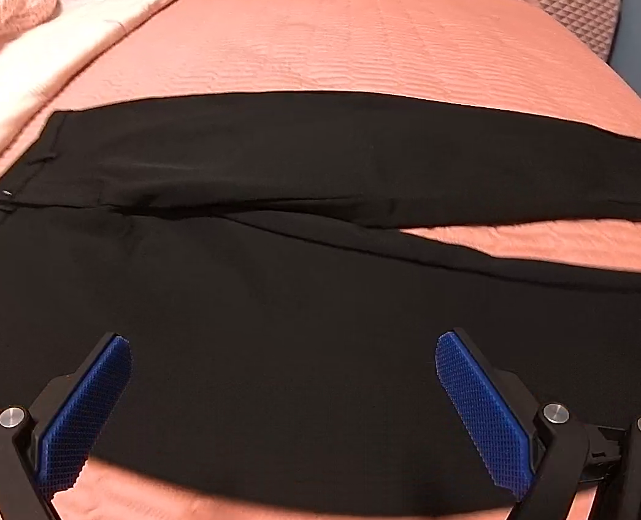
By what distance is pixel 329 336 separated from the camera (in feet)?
0.82

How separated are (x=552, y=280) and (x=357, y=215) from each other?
0.17 meters

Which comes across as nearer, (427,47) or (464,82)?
(464,82)

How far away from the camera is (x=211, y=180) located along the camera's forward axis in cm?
31.7

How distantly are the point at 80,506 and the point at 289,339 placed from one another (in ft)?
0.61

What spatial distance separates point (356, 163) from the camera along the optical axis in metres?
0.35

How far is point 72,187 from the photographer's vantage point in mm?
334

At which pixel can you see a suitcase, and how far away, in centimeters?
[569, 0], 91.9 centimeters

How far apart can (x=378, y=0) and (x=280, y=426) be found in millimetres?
936

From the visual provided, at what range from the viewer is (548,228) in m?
0.31

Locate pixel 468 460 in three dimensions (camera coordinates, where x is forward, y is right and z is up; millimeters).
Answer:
(194, 91, -121)

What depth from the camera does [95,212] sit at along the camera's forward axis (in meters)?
0.31

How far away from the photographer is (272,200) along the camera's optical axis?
0.31 m

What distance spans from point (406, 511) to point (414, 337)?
115 mm

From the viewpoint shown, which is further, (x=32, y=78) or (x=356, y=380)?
(x=32, y=78)

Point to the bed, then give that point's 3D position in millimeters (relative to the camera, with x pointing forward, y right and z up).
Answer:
(345, 38), at (580, 51, 381)

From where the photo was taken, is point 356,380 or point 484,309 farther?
point 484,309

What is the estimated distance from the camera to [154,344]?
24.1cm

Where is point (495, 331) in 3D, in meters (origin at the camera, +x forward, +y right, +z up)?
(0.246, 0.124, -0.052)
